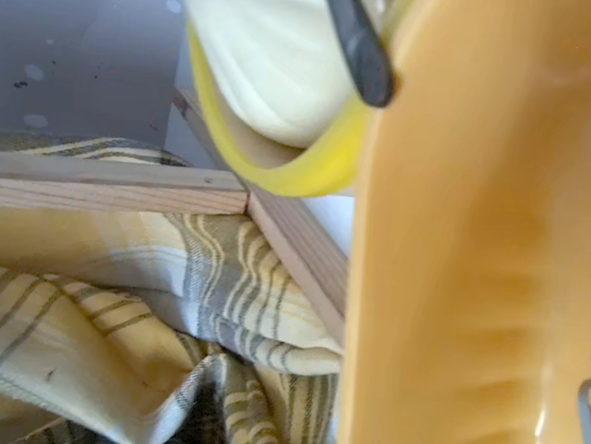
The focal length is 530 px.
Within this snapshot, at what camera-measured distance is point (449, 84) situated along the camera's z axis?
4.69 inches

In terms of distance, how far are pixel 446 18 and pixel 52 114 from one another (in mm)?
486

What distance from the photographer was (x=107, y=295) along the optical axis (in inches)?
12.91

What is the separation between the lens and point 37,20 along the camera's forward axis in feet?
1.660

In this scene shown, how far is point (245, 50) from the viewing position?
0.185m

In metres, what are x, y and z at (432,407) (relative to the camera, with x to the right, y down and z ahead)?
(0.036, 0.047, 0.138)

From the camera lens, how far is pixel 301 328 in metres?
0.246

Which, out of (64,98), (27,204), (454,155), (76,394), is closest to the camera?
(454,155)

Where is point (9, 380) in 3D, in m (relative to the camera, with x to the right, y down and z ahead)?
(-0.121, 0.069, 0.292)

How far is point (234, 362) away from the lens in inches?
12.26

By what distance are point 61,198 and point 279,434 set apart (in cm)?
13.1

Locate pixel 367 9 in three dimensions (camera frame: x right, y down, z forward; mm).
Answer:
(18, -45, 128)

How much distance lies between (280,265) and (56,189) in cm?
9.0

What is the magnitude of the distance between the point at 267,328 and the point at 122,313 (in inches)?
3.77

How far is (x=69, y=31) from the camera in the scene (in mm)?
512

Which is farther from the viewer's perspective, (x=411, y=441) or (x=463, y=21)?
(x=411, y=441)

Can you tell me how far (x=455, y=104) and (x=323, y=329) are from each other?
13.4cm

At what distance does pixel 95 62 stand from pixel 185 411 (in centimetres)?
31.6

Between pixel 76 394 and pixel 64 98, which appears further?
pixel 64 98

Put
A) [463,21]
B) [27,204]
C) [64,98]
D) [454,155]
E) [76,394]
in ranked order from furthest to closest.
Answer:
[64,98] → [76,394] → [27,204] → [454,155] → [463,21]

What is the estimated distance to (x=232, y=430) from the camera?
0.286m

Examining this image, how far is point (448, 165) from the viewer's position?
0.130 m

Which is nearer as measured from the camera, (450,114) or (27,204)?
(450,114)
